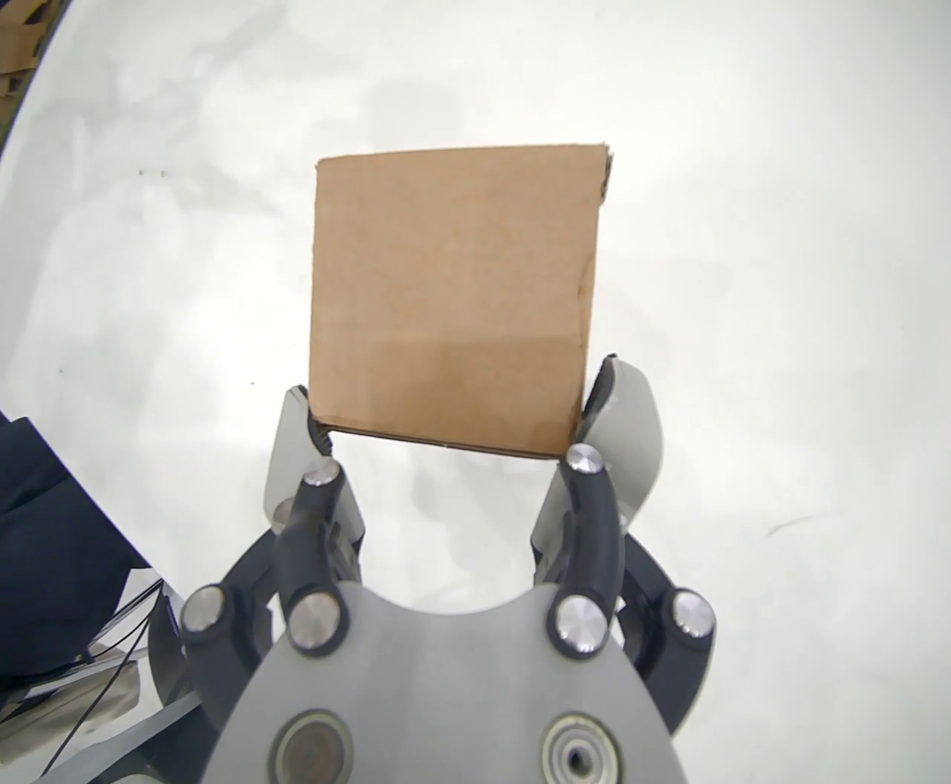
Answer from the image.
range to the cardboard @ (454, 265) - 9.1 cm
width (the cardboard @ (454, 265)) - 7.5 cm
